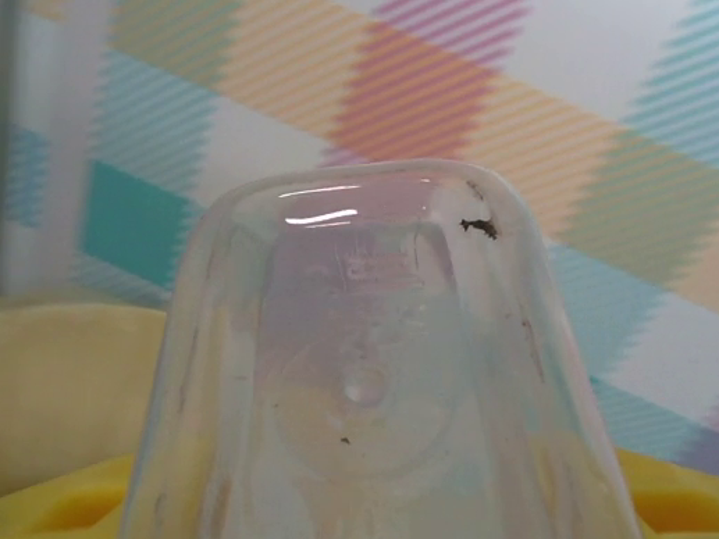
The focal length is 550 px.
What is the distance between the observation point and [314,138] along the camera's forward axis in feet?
1.275

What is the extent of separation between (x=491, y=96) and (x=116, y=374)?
1.026 ft

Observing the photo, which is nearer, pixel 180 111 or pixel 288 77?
pixel 288 77

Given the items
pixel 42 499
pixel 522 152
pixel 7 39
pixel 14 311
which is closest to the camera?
pixel 42 499

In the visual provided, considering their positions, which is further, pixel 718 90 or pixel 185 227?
pixel 185 227

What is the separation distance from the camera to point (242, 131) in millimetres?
398

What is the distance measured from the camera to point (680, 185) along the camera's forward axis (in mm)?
349

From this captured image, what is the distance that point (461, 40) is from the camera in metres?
0.341

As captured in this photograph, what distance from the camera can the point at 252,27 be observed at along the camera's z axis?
1.197 feet

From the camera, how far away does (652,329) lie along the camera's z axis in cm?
39.3

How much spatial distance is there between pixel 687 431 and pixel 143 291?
45.9cm

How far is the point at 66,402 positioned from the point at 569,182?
0.370 metres

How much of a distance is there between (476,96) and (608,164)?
99 mm

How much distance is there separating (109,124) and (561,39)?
329 millimetres

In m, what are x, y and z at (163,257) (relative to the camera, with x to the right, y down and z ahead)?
(-0.161, -0.010, 0.455)

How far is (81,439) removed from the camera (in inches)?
15.44

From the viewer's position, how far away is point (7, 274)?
1.621 feet

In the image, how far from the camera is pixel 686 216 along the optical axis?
14.02 inches

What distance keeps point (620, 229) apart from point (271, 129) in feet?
0.838

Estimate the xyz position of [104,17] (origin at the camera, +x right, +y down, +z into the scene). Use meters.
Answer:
(-0.180, -0.179, 0.385)

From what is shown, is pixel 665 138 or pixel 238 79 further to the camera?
pixel 238 79

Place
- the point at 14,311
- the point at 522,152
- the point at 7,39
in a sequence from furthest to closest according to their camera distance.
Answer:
the point at 7,39
the point at 522,152
the point at 14,311

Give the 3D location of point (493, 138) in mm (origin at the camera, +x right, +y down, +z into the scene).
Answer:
(90, -88, 362)
